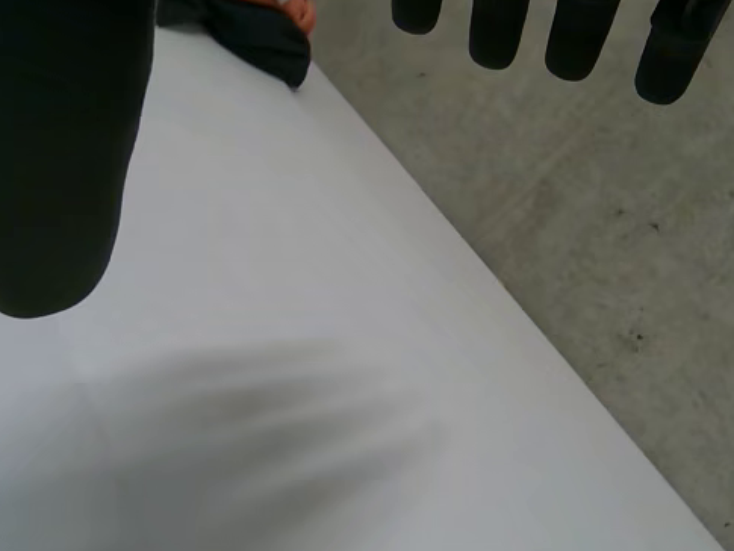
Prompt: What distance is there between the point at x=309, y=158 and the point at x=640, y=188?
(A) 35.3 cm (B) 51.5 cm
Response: (A)

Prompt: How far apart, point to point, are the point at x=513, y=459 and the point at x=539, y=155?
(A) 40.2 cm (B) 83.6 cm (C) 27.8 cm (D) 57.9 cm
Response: (A)

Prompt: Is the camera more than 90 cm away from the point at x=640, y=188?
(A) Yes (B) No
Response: (B)

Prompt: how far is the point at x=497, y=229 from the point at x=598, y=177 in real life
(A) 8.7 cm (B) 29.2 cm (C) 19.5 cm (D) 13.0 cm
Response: (D)

